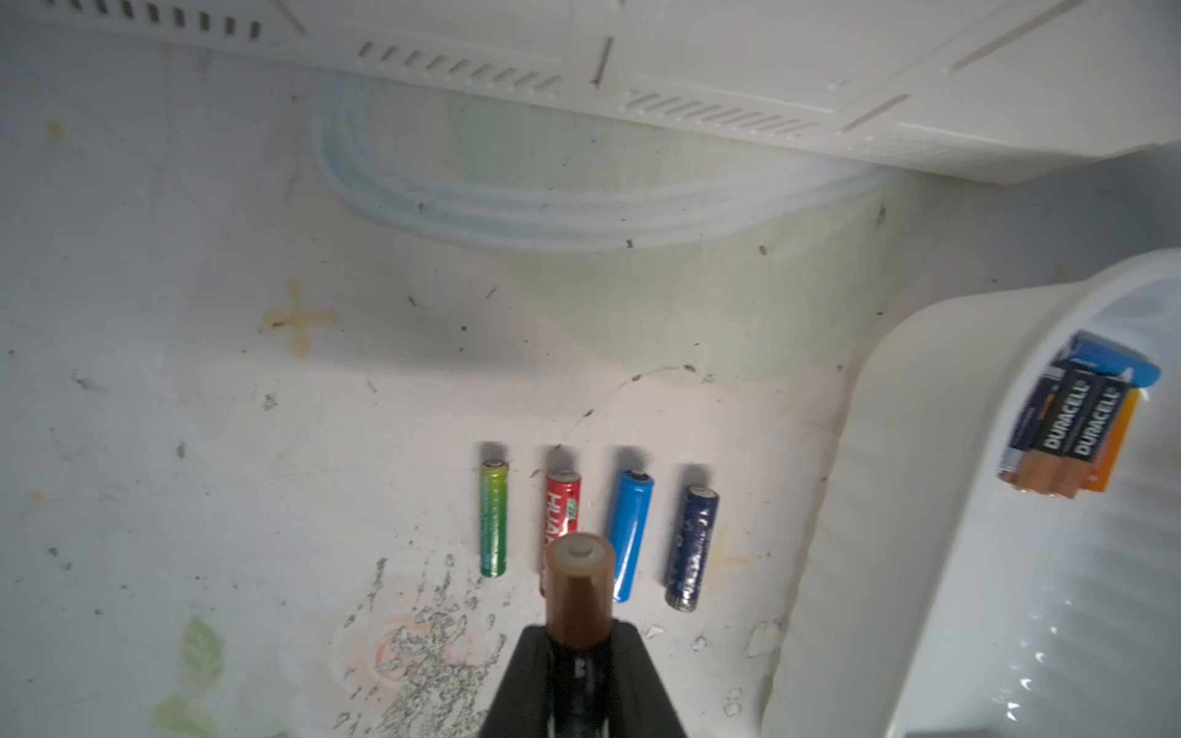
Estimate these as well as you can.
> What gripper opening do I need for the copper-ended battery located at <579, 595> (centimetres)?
1.4 cm
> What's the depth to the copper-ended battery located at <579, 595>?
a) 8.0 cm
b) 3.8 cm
a) 8.0 cm
